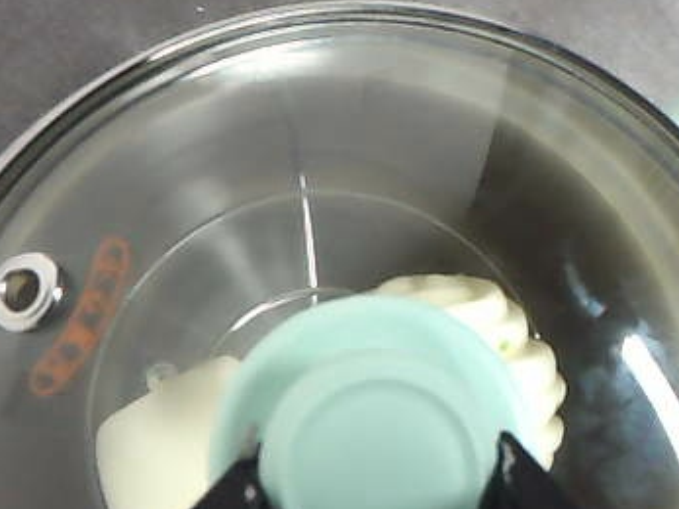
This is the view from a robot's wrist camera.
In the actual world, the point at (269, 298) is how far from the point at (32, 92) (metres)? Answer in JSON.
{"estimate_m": 0.165}
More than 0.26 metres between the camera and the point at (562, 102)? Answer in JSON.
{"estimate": false}
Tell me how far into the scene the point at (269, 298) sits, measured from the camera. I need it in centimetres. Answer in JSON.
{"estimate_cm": 17.6}
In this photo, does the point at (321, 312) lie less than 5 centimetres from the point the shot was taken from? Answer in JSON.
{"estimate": false}
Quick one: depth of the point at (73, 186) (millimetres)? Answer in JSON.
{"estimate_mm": 153}
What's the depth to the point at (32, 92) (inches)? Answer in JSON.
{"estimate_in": 11.8}
